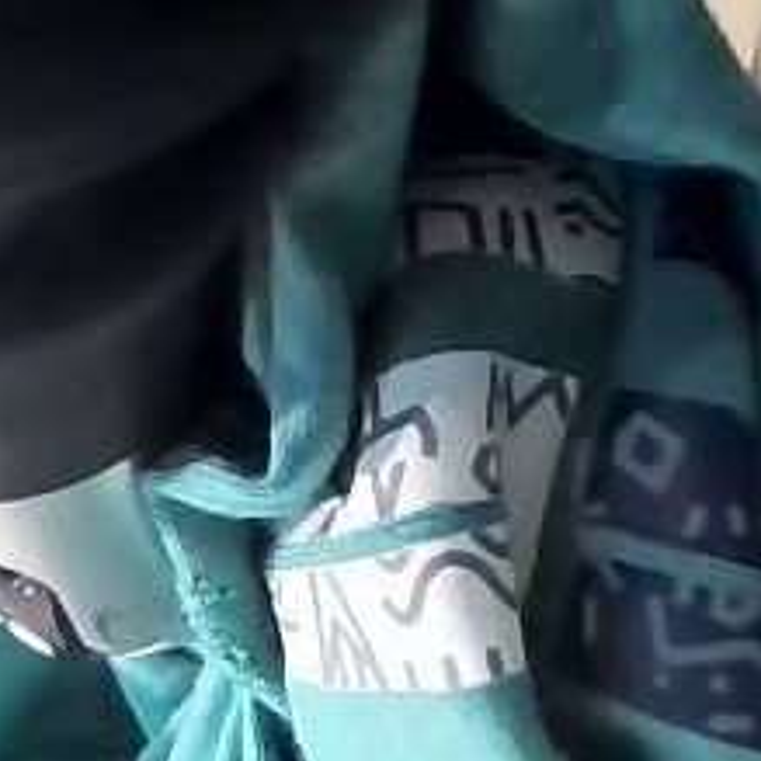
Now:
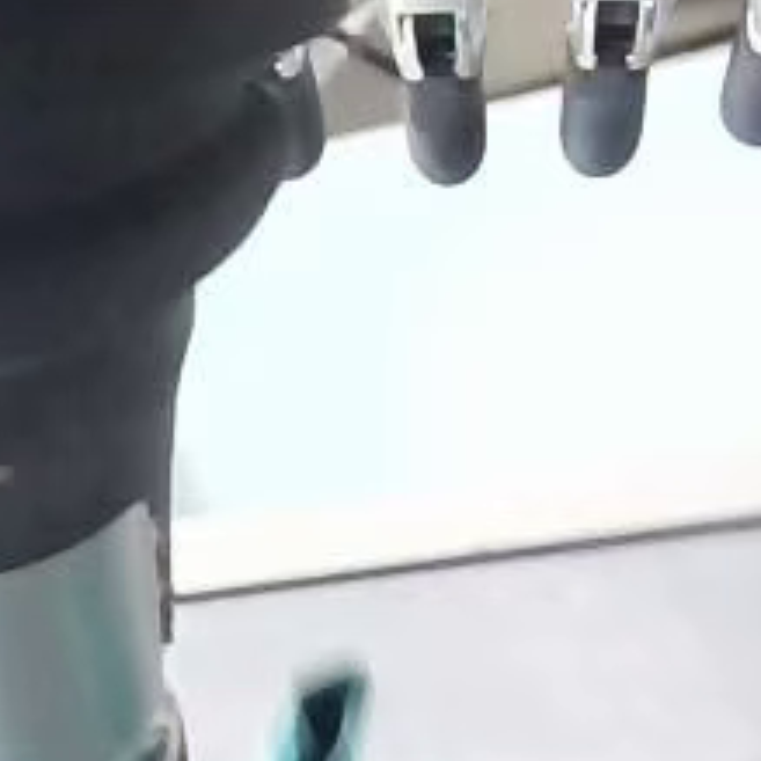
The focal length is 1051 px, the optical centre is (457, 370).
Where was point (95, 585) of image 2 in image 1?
on the gripper
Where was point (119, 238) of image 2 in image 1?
on the gripper
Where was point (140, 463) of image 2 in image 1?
on the gripper
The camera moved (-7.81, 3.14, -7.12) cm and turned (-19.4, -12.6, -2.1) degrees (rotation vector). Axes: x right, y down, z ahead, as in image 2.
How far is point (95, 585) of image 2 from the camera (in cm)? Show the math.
Match in image 1: it moves with the camera, so can't triangulate
Estimated depth ≈ 7.6 cm
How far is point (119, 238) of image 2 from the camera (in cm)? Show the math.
Match in image 1: it moves with the camera, so can't triangulate
Estimated depth ≈ 5.7 cm
